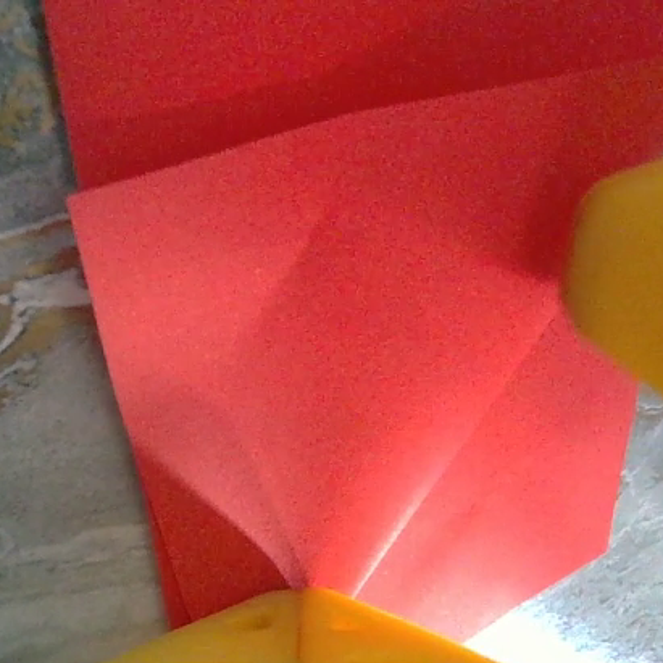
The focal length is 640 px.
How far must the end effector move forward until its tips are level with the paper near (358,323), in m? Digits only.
0.006
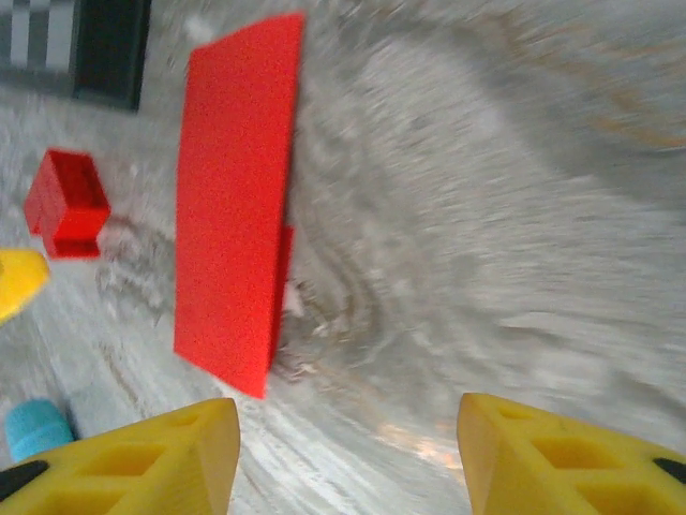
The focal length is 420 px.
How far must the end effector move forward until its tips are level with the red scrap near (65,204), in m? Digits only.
0.231
